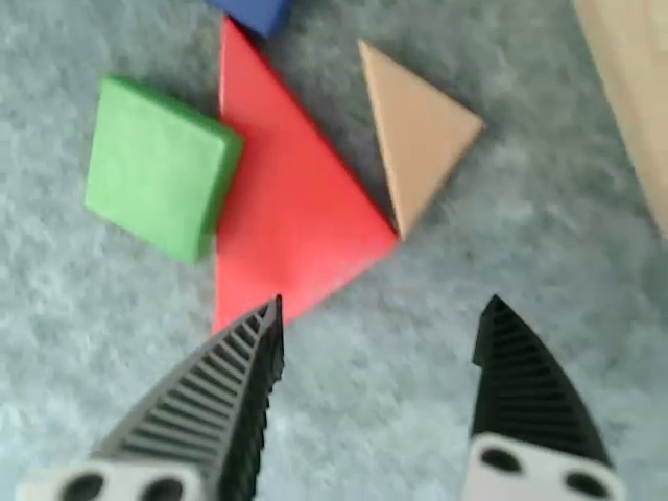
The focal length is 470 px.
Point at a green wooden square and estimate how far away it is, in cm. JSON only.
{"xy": [158, 168], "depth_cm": 13.7}
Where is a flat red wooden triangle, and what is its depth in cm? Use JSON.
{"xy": [283, 231], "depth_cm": 14.9}
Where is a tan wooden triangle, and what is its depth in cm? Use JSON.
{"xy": [418, 125], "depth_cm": 12.7}
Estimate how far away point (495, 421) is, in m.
0.08
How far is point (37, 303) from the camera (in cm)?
17.2
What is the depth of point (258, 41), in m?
0.13
